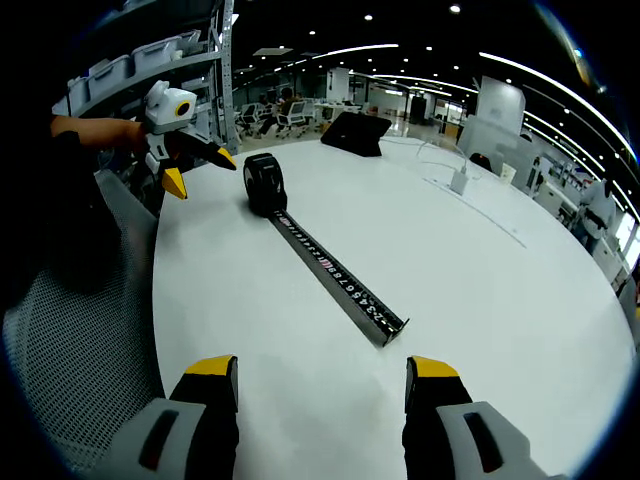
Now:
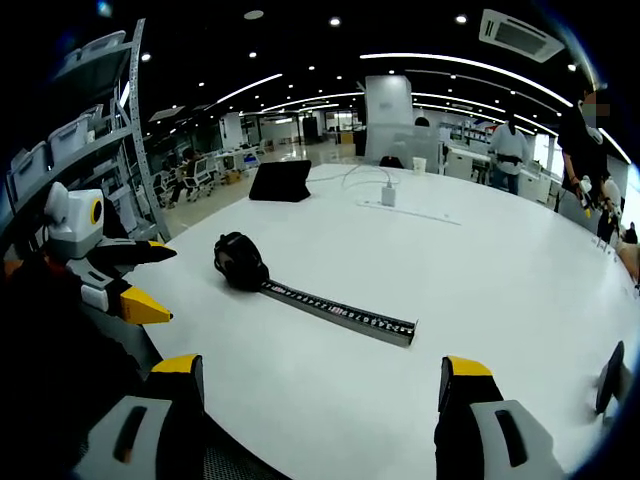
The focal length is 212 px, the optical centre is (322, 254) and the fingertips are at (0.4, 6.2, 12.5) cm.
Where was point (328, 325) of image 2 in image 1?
[309, 276]
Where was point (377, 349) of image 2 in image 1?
[347, 330]
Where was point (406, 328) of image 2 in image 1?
[389, 323]
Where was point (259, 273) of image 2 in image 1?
[275, 200]
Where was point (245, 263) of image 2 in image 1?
[263, 185]
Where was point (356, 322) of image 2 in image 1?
[338, 286]
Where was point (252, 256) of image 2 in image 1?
[271, 180]
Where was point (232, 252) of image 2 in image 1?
[254, 170]
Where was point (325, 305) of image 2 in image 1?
[318, 253]
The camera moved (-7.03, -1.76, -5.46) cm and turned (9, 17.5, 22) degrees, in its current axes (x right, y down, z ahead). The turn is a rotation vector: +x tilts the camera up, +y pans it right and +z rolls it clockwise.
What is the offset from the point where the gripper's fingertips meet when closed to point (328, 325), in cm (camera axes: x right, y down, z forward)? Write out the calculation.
In image 1: (309, 276)
Lens distortion: small
Corrected for the turn = (309, 276) rotated by (-9, -17.5, -22) degrees = (258, 329)
Disparity in x = 258 - 328 = -70 px
Pixels from centre = 258 - 322 = -64 px
Depth = (focal length × move right - pixels from centre × move ahead) / disparity = (212 × (-7.03) - (-64) × (-5.46)) / (-70) = (-1490.36 - 349.44) / (-70) = -1839.8 / (-70) = 26.3 cm
Right of the camera ≈ 0.8 cm
Down from the camera ≈ 9.1 cm
Offset = (right, down, depth) - fingertips = (0.8, 9.1, 26.3) - (0.4, 6.2, 12.5) = (0.4, 2.9, 13.8) cm
Is that point where the fingertips would close? no
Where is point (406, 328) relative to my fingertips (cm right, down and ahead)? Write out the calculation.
In image 1: (389, 323)
Lens distortion: too large to triangulate
Depth ≈ 22.4 cm
Right of the camera ≈ 9.8 cm
Down from the camera ≈ 8.7 cm
Offset = (right, down, depth) - fingertips = (9.8, 8.7, 22.4) - (0.4, 6.2, 12.5) = (9.4, 2.5, 9.9) cm
Is that point where the fingertips would close? no
